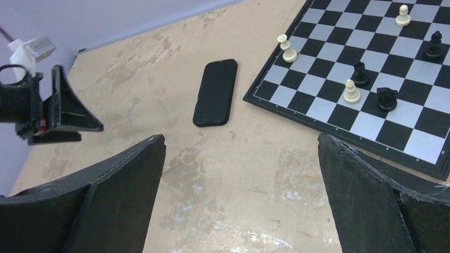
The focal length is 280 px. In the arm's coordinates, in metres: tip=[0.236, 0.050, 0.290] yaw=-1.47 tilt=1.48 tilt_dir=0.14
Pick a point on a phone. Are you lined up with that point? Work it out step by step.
Phone: at (215, 95)
Spot straight below the gripper: (332, 244)
Error right in the picture ~ -0.167 m
Error up in the picture ~ 0.279 m
Picture right, in the arm's axes = (cos(yaw), sin(yaw)) = (cos(-1.47), sin(-1.47)) = (0.101, -0.995)
Picture up, in the arm's axes = (-sin(yaw), cos(yaw)) = (0.995, 0.101)
Move = error right * picture right + error up * picture up = -0.167 * (0.101, -0.995) + 0.279 * (0.995, 0.101) = (0.261, 0.194) m
Target = tip + move = (0.236, 0.050) + (0.261, 0.194) = (0.497, 0.244) m
Length of the move = sqrt(0.261**2 + 0.194**2) = 0.325 m
Lined up (within 0.02 m)? 0.325 >= 0.02, so no
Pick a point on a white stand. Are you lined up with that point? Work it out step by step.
White stand: at (290, 54)
Spot straight below the gripper: (332, 244)
Error right in the picture ~ -0.006 m
Error up in the picture ~ 0.301 m
Picture right, in the arm's axes = (cos(yaw), sin(yaw)) = (cos(-1.47), sin(-1.47)) = (0.101, -0.995)
Picture up, in the arm's axes = (-sin(yaw), cos(yaw)) = (0.995, 0.101)
Move = error right * picture right + error up * picture up = -0.006 * (0.101, -0.995) + 0.301 * (0.995, 0.101) = (0.299, 0.036) m
Target = tip + move = (0.236, 0.050) + (0.299, 0.036) = (0.535, 0.086) m
Length of the move = sqrt(0.299**2 + 0.036**2) = 0.301 m
Lined up (within 0.02 m)? 0.301 >= 0.02, so no
